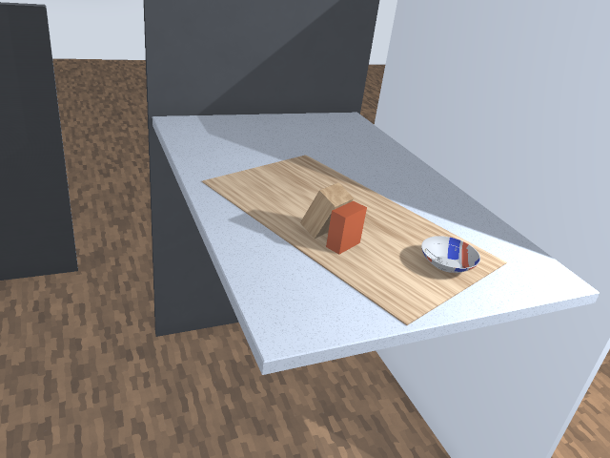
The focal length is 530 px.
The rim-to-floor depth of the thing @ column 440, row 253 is 2.8 cm.
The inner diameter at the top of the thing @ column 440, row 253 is 10.5 cm.
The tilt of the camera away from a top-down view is 60 degrees.
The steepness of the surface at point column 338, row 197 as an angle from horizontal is 23 degrees.
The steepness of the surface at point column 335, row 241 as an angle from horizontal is 90 degrees.
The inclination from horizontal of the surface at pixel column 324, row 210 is 90 degrees.
